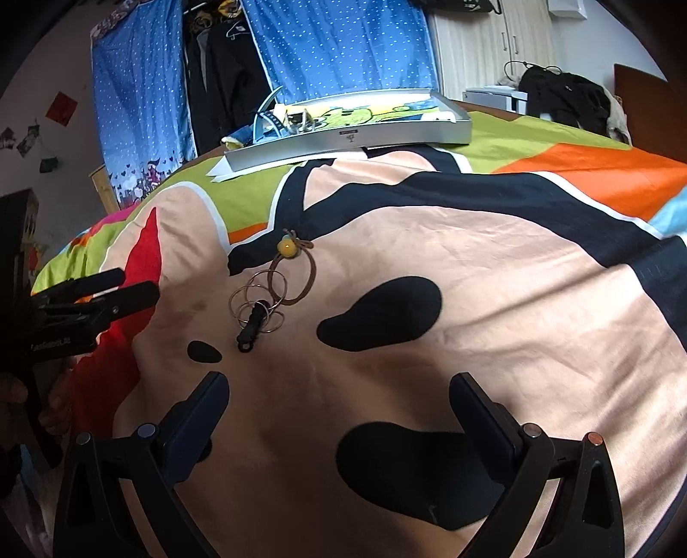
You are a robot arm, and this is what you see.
The surface at (320, 222) has a depth from the camera of 26.8cm.
Of the two, the surface at (337, 260) and the surface at (411, 286), the farther is the surface at (337, 260).
The surface at (195, 487) sits 9.9cm from the camera.
